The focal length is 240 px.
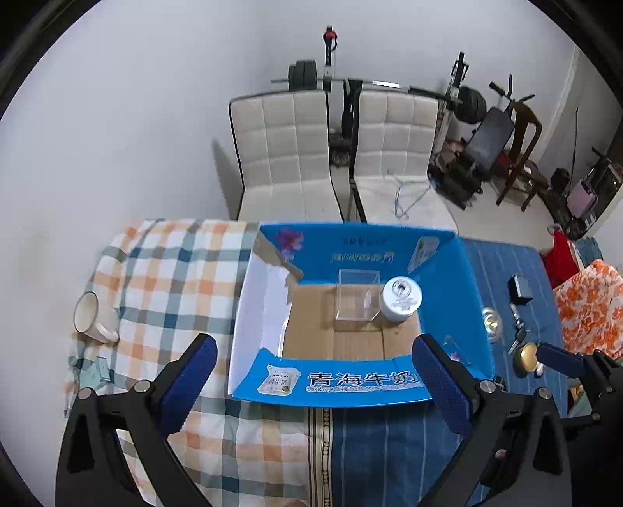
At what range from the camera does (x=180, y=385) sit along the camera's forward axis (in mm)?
72

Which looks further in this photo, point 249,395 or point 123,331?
point 123,331

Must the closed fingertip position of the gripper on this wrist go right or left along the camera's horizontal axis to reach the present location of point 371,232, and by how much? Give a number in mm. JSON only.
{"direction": "right", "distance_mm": 91}

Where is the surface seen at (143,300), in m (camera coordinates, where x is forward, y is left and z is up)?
(0.402, 0.353, -0.073)

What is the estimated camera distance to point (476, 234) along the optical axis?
1.417 m

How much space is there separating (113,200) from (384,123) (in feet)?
3.341

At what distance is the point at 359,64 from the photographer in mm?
1360

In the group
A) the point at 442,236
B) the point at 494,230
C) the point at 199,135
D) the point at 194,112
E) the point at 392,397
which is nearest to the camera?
the point at 392,397

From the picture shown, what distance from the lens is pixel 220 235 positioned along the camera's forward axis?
19.39 inches

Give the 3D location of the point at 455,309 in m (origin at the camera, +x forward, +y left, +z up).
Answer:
(0.323, -0.223, -0.069)

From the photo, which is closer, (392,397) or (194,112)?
(392,397)

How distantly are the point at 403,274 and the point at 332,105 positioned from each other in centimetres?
181.2

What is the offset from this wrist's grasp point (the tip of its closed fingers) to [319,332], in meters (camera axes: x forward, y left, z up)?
(0.252, -0.010, -0.076)

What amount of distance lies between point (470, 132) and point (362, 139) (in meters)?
1.721

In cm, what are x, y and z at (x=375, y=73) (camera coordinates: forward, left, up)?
(141.4, -50.0, 154.3)

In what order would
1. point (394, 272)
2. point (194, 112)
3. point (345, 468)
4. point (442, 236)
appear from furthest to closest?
point (194, 112), point (394, 272), point (442, 236), point (345, 468)

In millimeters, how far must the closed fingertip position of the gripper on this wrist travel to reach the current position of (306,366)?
234

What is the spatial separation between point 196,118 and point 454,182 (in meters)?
1.692

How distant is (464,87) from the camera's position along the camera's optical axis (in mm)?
1151

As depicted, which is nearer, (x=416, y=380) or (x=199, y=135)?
(x=416, y=380)

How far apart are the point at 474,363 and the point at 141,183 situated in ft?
2.893

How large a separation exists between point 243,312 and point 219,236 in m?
0.253

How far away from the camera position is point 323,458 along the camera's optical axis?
0.276 metres

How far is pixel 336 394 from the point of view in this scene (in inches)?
9.97

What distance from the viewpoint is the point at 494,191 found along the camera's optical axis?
1.685 meters

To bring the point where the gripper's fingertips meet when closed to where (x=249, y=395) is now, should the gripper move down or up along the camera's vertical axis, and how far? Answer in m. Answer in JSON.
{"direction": "down", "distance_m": 0.116}

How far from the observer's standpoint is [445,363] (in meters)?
0.080
